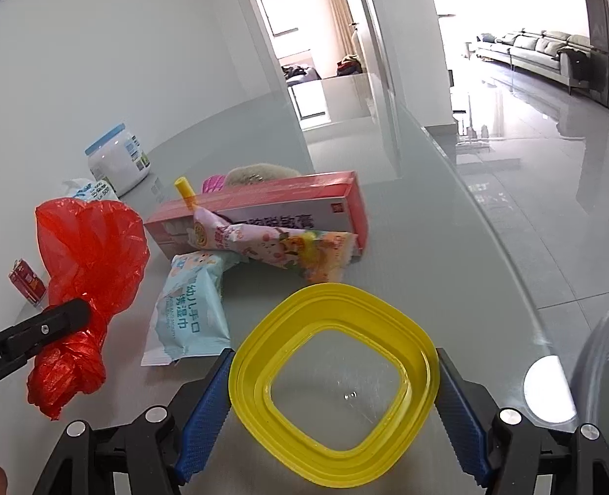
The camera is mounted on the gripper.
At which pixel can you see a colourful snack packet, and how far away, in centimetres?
x=282, y=243, 19 centimeters
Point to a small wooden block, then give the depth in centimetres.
Not in this picture.
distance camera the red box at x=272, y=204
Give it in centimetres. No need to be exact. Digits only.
20
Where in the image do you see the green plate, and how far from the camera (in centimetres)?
Can't see any green plate.
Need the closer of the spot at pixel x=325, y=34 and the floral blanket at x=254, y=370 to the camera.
No floral blanket in view.
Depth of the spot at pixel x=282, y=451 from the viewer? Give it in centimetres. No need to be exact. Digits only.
9
